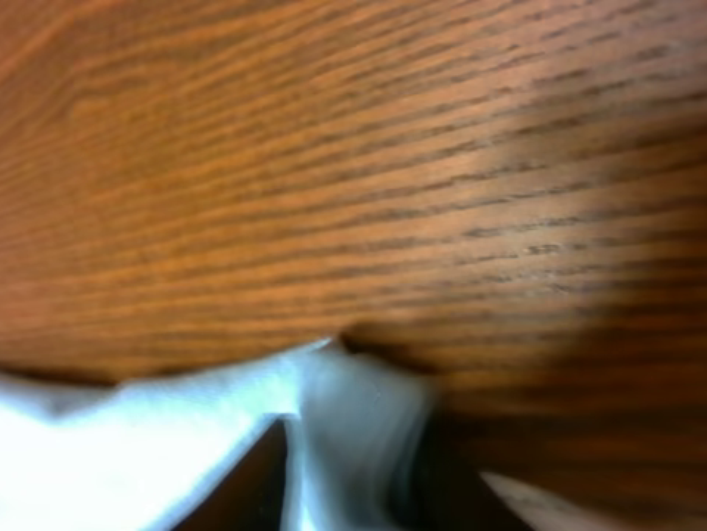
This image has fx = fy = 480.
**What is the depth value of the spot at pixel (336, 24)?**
about 95 millimeters

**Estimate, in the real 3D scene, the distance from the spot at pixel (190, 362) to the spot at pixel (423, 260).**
about 73 millimeters

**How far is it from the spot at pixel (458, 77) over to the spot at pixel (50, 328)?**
about 149 millimeters

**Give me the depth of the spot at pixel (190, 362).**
about 130 millimeters

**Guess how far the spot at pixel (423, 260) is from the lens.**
about 95 millimeters

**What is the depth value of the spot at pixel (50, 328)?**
about 157 millimeters

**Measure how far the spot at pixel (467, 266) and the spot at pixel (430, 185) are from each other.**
about 17 millimeters

